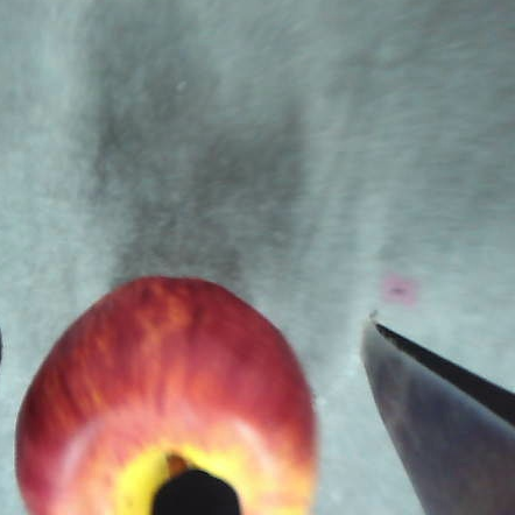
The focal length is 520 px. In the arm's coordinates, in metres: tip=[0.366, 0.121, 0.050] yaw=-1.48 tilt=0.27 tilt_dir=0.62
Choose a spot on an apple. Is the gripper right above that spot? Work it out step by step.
Apple: at (166, 403)
Spot straight below the gripper: (188, 335)
Offset right in the picture ≈ 0.000 m
Offset up in the picture ≈ -0.004 m
Picture right, in the arm's axes = (cos(yaw), sin(yaw)) = (cos(-1.48), sin(-1.48)) = (0.091, -0.996)
Picture up, in the arm's axes = (-sin(yaw), cos(yaw)) = (0.996, 0.091)
Move = offset right * picture right + offset up * picture up = 0.000 * (0.091, -0.996) + (-0.004) * (0.996, 0.091) = (-0.004, 0.000) m
Goal = tip + move = (0.366, 0.121) + (-0.004, 0.000) = (0.362, 0.121) m
Length of the move = sqrt((-0.004)^2 + 0.000^2) = 0.004 m
Lined up (within 0.02 m)? 0.004 < 0.02, so yes
